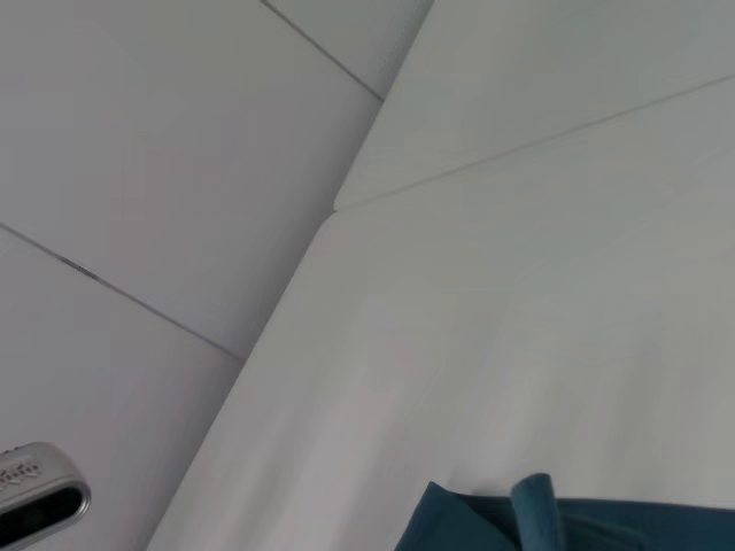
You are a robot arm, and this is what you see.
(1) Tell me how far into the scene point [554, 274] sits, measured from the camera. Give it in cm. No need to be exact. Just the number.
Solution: 43
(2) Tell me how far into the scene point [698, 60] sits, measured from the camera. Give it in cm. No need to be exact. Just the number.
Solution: 43
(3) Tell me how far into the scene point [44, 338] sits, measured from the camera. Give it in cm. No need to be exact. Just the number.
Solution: 77
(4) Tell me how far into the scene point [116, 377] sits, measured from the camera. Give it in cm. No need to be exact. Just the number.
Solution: 81
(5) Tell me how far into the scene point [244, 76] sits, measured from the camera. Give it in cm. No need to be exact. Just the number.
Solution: 85
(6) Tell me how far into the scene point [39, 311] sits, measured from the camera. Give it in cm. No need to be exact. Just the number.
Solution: 77
